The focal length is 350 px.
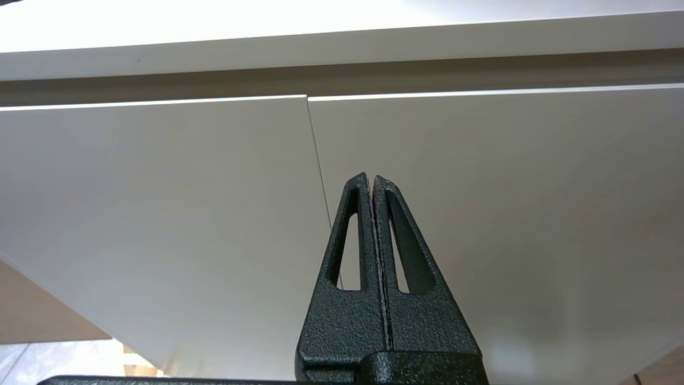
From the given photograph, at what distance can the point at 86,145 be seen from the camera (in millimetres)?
333

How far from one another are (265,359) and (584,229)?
0.64 meters

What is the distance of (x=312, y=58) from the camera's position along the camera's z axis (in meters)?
0.26

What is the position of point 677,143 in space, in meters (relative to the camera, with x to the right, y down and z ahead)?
(0.274, -0.044, 0.281)

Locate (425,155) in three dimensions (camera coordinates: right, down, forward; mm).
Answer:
(74, -37, 310)

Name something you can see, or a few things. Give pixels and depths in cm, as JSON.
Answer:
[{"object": "cabinet doors", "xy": [160, 214], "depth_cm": 40.1}]

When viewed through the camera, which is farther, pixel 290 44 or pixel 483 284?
pixel 483 284

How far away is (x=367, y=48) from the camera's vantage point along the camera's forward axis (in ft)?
0.82

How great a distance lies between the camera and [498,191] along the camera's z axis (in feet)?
1.09

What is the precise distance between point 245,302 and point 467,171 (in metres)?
0.40

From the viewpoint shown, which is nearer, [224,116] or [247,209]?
[224,116]

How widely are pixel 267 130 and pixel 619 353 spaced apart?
66.3 centimetres

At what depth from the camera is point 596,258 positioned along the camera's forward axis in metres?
0.40

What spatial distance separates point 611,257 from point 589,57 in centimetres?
25.5

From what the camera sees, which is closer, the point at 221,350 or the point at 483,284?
the point at 483,284

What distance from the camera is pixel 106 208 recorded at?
1.314 ft

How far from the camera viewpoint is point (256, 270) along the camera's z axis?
473 mm

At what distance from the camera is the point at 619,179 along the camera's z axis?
0.31m
